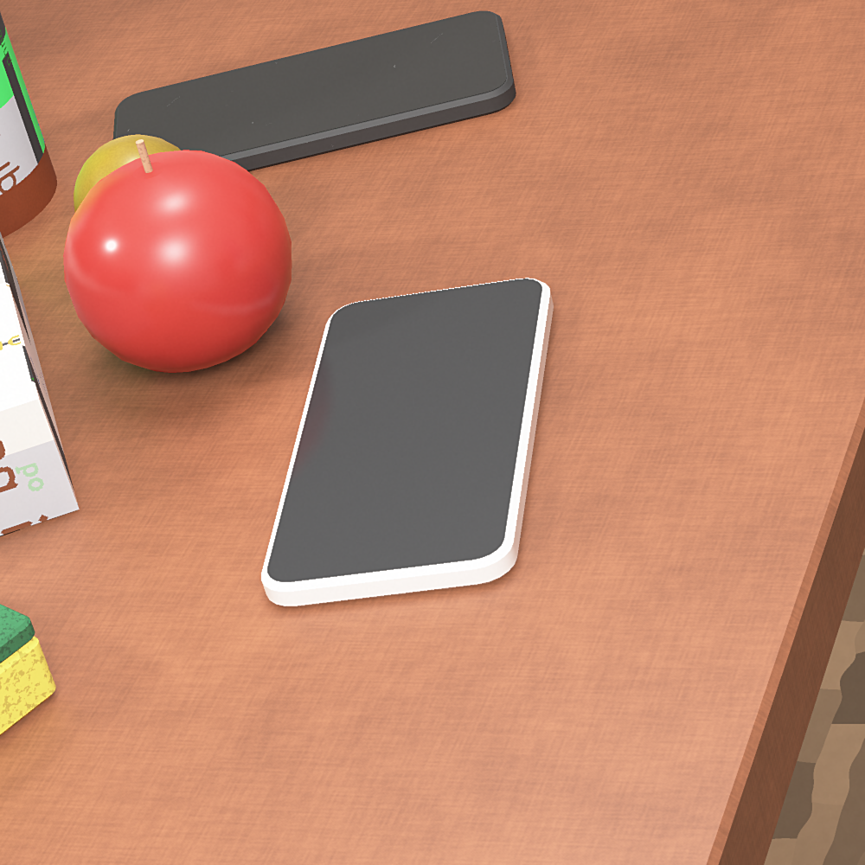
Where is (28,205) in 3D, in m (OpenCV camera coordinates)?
(-0.139, -0.078, 1.037)

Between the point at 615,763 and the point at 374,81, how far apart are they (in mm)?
384

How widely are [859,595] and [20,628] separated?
3.740ft

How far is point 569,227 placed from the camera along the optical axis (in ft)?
3.112

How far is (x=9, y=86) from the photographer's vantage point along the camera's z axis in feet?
3.355

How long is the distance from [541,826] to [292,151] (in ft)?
1.222

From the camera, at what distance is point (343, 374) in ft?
2.921

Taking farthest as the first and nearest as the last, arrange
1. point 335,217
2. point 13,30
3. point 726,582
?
point 13,30 → point 335,217 → point 726,582

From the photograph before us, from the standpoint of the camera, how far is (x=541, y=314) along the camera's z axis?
894mm

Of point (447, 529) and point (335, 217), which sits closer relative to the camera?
point (447, 529)

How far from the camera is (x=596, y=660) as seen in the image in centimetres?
76.3

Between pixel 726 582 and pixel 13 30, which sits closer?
pixel 726 582

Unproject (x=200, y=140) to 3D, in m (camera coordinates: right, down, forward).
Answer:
(-0.080, -0.101, 1.042)

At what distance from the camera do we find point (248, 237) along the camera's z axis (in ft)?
2.939

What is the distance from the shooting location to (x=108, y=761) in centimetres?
77.5

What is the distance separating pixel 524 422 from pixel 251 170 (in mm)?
222

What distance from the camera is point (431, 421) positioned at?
858mm

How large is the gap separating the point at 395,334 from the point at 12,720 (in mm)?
181

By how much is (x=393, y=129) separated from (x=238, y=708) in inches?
11.90

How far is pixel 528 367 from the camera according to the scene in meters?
0.870

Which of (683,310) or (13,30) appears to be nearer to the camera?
(683,310)

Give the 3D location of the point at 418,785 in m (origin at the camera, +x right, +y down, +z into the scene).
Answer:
(-0.004, 0.087, 0.738)

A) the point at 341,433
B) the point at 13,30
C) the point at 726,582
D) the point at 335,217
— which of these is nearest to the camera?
the point at 726,582
